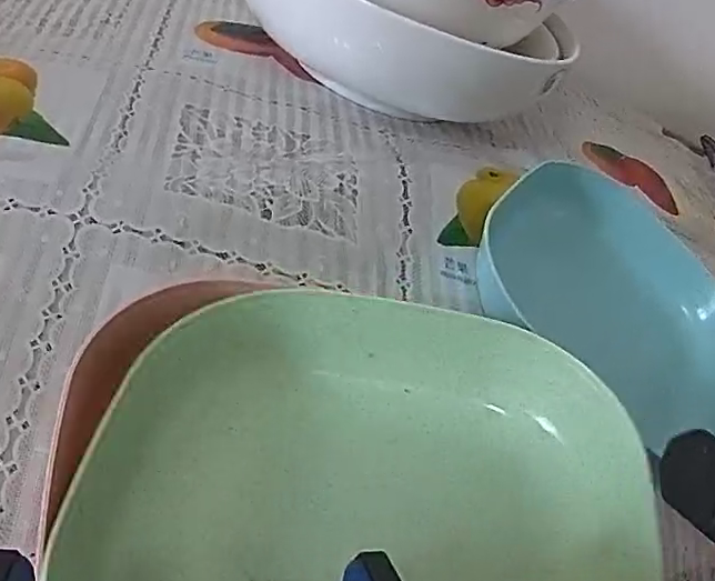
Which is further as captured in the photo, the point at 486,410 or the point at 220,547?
the point at 486,410

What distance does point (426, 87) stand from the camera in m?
0.315

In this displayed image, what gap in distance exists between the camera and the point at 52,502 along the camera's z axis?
13.7cm

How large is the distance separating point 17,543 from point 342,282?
150 millimetres

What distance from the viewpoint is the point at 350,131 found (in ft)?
1.083

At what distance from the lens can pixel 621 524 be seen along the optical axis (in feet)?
0.546

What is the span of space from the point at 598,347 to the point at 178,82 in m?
0.227

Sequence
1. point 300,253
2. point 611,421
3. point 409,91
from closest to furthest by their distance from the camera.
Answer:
point 611,421 < point 300,253 < point 409,91

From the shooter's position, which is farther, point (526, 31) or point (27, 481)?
point (526, 31)

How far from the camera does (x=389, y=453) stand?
19.2 cm

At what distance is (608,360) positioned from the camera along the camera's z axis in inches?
11.30

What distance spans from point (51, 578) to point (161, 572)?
1.20 inches

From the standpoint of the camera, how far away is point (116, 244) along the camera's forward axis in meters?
0.229

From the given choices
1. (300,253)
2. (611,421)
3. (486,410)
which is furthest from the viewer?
(300,253)

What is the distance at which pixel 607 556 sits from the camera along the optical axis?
0.164 meters

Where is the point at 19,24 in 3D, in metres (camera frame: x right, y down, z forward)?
(-0.168, -0.148, 0.312)

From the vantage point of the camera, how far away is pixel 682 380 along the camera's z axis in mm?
300

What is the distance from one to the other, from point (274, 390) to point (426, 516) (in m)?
0.056

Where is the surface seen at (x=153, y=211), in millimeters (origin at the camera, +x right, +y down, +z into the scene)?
(-75, -30, 246)

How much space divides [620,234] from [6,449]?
0.295m

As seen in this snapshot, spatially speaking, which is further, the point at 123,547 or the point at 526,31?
the point at 526,31

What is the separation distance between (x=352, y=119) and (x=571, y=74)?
0.275 m

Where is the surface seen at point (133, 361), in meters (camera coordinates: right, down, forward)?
(-0.058, 0.018, 0.172)
